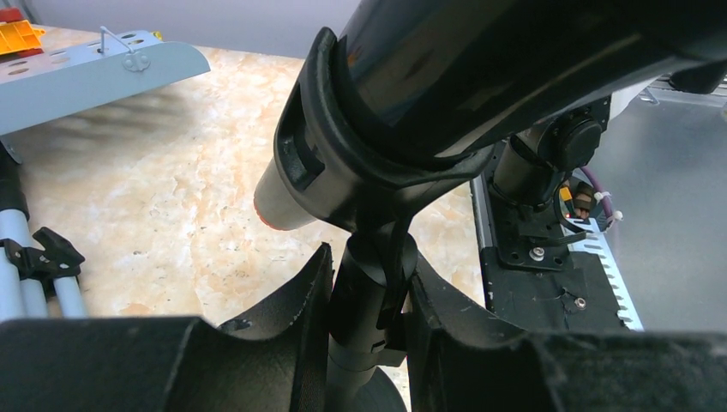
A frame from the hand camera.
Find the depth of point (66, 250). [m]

It's roughly 0.269 meters from the lens.

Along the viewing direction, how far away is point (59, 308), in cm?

Roughly 27.5 centimeters from the viewpoint.

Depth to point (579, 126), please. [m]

Roughly 0.284 meters.

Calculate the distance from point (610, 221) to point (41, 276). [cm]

Straight line: 50.8 centimeters.

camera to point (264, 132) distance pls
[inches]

I'd estimate 17.5 inches.

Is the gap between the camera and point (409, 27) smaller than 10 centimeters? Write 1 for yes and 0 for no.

1

